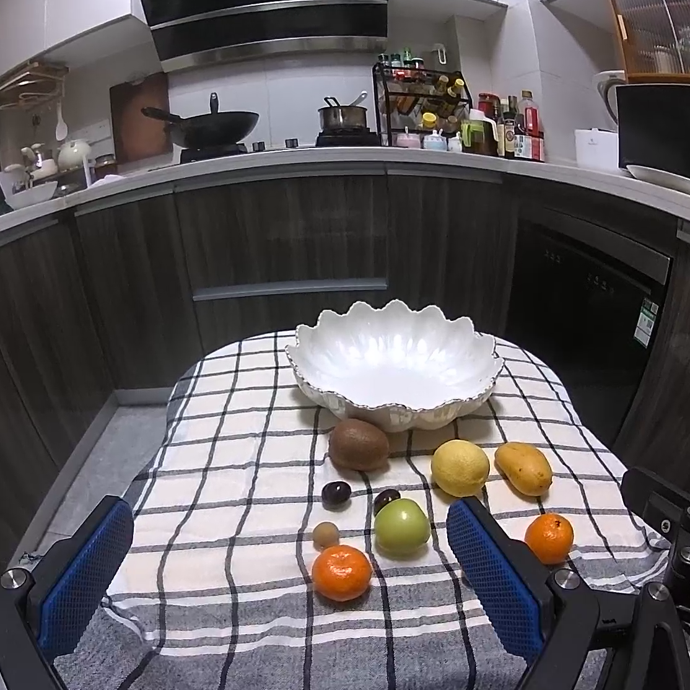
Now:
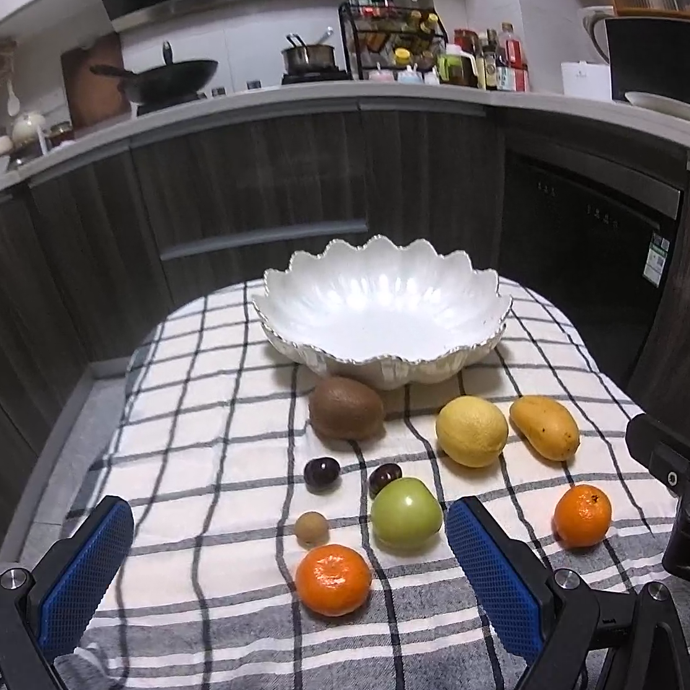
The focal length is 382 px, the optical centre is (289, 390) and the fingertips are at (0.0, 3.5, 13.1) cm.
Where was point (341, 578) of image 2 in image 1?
[349, 568]
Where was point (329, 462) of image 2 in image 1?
[342, 485]
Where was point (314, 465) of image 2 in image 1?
[331, 487]
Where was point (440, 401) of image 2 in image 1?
[435, 444]
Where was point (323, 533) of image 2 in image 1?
[335, 540]
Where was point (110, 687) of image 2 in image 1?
[147, 652]
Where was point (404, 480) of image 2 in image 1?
[402, 500]
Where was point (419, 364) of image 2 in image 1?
[420, 412]
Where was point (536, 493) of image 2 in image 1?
[512, 521]
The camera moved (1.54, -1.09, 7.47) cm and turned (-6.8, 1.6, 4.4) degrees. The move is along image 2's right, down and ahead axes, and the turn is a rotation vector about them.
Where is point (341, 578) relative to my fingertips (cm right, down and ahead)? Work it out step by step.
In image 1: (349, 568)
Lens distortion: significant, but it mostly cancels in the depth
With the camera's turn undone = (349, 568) rotated by (6.8, -1.6, -4.4) degrees = (347, 511)
Disparity in y = 511 - 578 = -67 px
Pixels from centre = 511 - 390 = 121 px
Depth = (focal length × move down - pixels from centre × move ahead) / disparity = (382 × (-1.09) - 121 × 7.47) / (-67) = (-416.38 - 903.87) / (-67) = -1320.25 / (-67) = 19.7 cm
Right of the camera ≈ 2.9 cm
Down from the camera ≈ 10.7 cm
Offset = (right, down, depth) - fingertips = (2.9, 10.7, 19.7) - (0.0, 3.5, 13.1) = (2.9, 7.2, 6.6) cm
If I closed now, would that point be between the fingertips? no
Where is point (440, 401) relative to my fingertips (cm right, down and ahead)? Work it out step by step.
In image 1: (435, 444)
Lens distortion: too large to triangulate
Depth by eye ≈ 34.8 cm
Right of the camera ≈ 14.5 cm
Down from the camera ≈ 1.1 cm
Offset = (right, down, depth) - fingertips = (14.5, 1.1, 34.8) - (0.0, 3.5, 13.1) = (14.5, -2.4, 21.7) cm
If I closed now, would that point be between the fingertips? no
